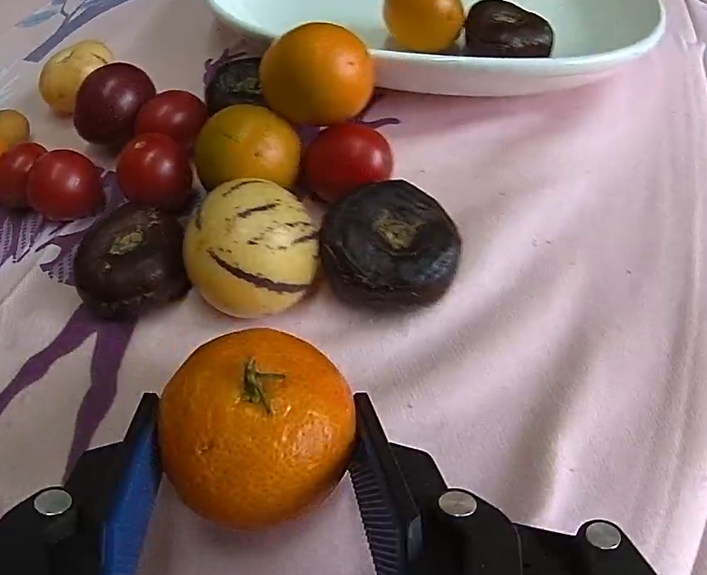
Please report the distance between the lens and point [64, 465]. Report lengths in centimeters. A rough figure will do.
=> About 13 centimeters
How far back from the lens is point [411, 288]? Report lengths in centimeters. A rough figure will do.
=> About 14 centimeters
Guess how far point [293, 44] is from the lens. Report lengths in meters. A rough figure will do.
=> About 0.15 meters
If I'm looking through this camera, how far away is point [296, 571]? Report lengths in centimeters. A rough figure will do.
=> About 11 centimeters
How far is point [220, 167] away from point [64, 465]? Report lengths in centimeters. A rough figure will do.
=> About 11 centimeters
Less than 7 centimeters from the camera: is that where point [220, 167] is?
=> No
